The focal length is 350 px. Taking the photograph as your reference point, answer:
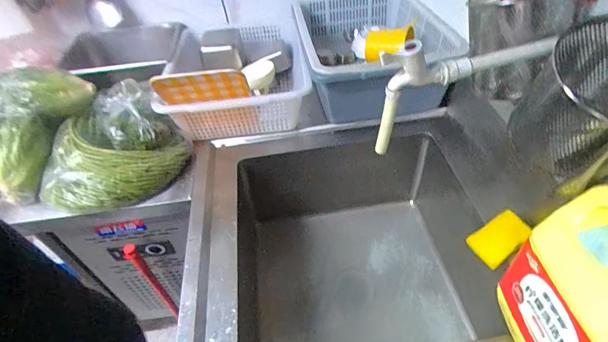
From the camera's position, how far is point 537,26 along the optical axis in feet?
1.752

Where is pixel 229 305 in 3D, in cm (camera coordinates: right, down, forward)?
(-13.2, 23.8, 62.1)

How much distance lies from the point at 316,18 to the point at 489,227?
888mm

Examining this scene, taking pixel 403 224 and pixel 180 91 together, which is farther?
pixel 403 224

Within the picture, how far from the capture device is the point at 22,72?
2.817ft

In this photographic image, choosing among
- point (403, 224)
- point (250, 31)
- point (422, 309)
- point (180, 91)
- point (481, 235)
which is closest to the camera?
point (481, 235)

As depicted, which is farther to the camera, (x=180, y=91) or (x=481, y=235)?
(x=180, y=91)

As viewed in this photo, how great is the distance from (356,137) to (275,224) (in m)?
0.338

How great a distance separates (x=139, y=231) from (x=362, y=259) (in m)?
0.591

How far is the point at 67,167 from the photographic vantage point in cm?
78.7

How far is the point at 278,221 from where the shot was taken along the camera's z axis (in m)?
1.015

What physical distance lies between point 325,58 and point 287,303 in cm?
76.2

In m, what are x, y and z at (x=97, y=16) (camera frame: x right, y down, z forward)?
(-0.634, -0.473, 1.077)

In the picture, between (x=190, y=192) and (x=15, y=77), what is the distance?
0.512 metres

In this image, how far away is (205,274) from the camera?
0.667 m

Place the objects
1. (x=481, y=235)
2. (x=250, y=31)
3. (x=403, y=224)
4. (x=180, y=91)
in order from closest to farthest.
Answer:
(x=481, y=235)
(x=180, y=91)
(x=403, y=224)
(x=250, y=31)

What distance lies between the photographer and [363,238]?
100.8 centimetres

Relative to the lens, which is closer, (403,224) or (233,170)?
(233,170)

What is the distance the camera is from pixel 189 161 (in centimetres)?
87.4

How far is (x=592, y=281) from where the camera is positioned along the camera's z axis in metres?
0.408

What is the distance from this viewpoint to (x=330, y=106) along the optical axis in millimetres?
923

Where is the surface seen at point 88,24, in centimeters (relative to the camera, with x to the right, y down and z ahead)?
(-67.2, -45.9, 109.7)

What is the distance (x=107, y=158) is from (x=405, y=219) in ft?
2.628
